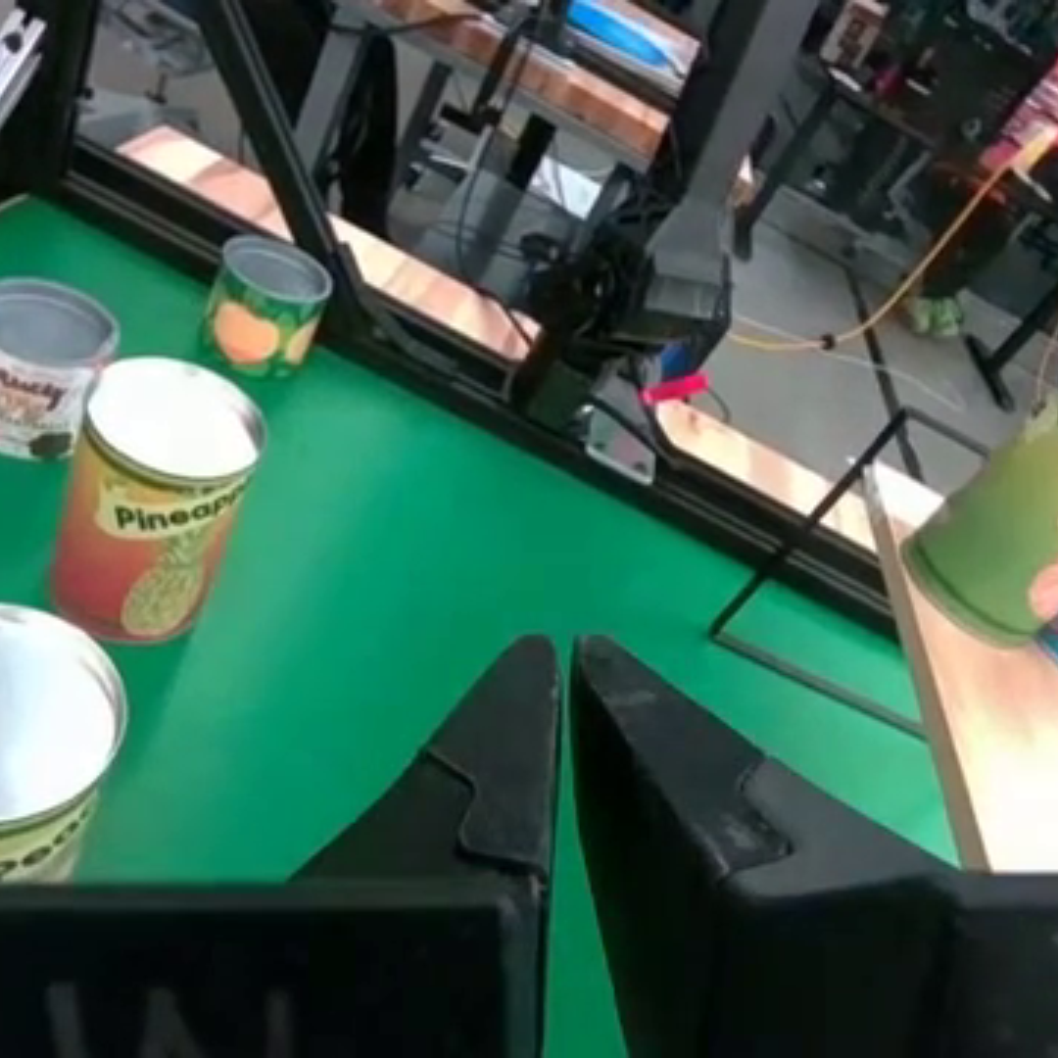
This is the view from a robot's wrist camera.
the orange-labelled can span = 115mm
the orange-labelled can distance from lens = 353mm
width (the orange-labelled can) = 62mm
